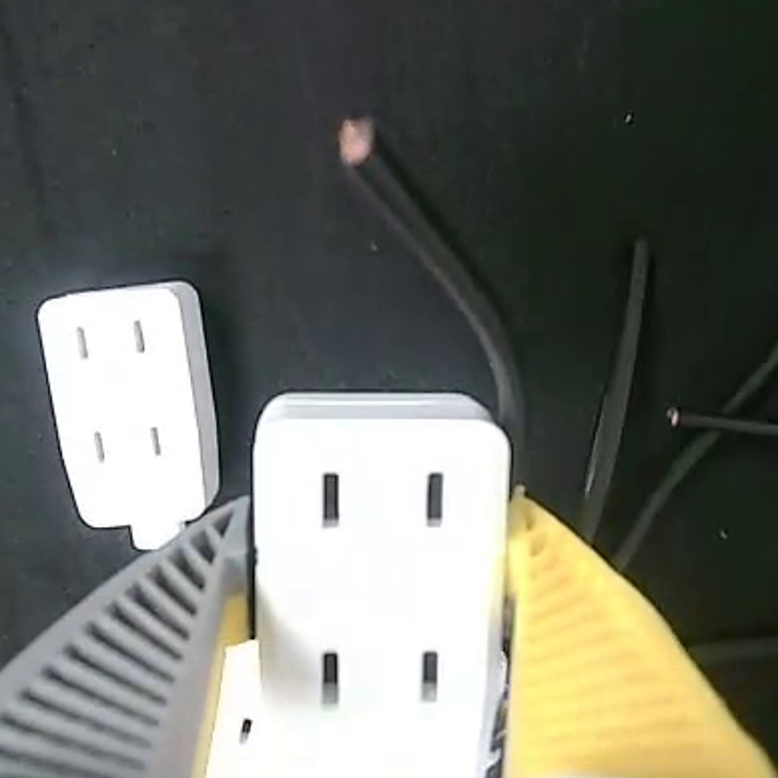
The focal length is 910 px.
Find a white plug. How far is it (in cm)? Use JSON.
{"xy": [125, 355], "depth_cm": 17.9}
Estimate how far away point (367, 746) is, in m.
0.125
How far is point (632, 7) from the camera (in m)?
0.178
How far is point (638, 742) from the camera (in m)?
0.085
